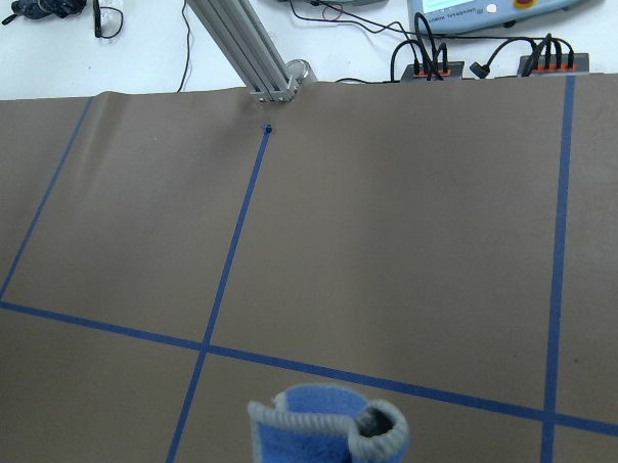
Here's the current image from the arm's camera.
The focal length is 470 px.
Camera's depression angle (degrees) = 58
